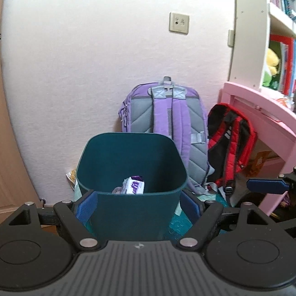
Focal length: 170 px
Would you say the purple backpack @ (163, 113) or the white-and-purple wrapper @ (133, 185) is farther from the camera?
The purple backpack.

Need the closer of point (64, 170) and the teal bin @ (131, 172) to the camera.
The teal bin @ (131, 172).

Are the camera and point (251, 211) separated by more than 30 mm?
Yes.

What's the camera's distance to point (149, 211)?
Approx. 308 mm.

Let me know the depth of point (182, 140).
Approx. 591 mm.

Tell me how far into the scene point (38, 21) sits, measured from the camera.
Approx. 389 mm.

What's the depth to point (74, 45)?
Approx. 491 mm.

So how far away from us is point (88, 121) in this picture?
Approx. 662 mm.

